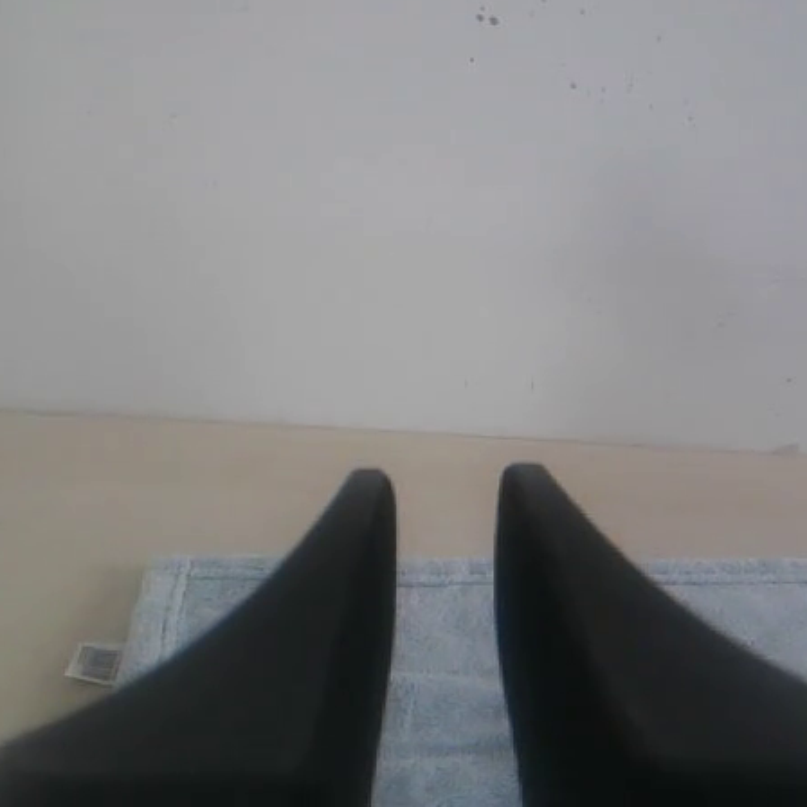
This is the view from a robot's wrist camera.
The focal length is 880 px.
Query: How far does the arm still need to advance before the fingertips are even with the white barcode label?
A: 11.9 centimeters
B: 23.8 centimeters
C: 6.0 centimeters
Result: B
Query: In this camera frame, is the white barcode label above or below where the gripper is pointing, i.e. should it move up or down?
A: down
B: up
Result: A
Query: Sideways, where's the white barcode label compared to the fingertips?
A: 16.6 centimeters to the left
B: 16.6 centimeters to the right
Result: A
